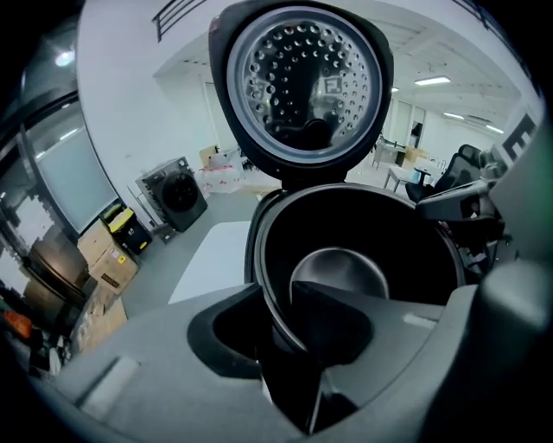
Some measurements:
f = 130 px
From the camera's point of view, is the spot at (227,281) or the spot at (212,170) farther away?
spot at (212,170)

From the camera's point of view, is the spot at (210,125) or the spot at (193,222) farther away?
spot at (210,125)

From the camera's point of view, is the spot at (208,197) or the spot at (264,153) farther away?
spot at (208,197)

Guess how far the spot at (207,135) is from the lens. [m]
2.38

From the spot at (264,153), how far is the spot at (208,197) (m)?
2.33

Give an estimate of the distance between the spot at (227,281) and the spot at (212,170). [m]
2.31

